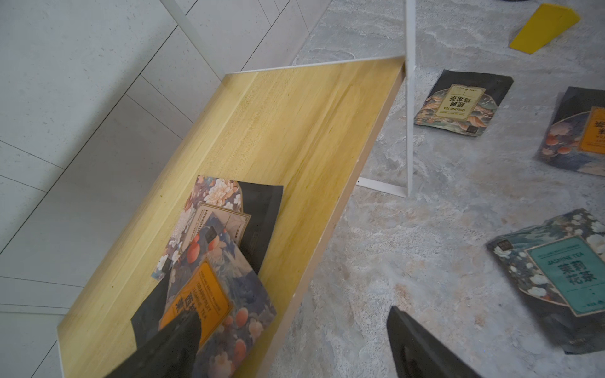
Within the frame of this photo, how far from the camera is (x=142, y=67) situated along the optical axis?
0.334m

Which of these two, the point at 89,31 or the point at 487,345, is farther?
the point at 89,31

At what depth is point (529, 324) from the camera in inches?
6.66

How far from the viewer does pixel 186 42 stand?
0.362 meters

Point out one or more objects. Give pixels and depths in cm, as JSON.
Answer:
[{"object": "yellow wedge", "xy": [543, 27], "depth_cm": 25.6}]

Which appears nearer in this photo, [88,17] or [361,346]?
[361,346]

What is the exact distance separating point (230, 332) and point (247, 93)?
177 mm

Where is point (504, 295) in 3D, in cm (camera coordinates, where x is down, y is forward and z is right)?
(7.8, 18.2, 18.2)

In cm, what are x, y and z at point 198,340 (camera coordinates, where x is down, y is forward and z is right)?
(6.2, 9.9, -4.5)

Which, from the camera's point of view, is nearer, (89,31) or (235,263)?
(235,263)

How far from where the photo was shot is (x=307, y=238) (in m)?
0.105

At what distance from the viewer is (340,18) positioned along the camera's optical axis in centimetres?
47.5

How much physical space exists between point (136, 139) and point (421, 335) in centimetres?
44.4

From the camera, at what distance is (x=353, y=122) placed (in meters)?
0.122

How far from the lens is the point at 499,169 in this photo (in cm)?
22.2

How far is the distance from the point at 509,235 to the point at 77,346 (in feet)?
1.213

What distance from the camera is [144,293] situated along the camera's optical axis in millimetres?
143

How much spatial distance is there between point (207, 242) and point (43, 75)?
35.1cm
